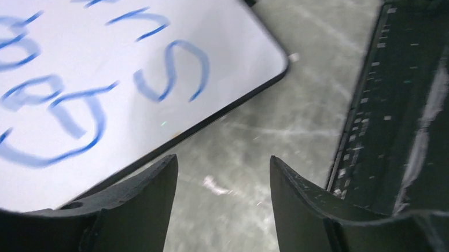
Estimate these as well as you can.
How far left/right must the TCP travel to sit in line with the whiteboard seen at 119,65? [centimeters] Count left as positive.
+9.0
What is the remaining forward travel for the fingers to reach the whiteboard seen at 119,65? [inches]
3.7
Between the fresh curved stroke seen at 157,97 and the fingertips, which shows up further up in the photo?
the fresh curved stroke seen at 157,97
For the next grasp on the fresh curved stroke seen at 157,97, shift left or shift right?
left
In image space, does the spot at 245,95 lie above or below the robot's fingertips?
above
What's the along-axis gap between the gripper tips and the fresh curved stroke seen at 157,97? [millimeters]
72
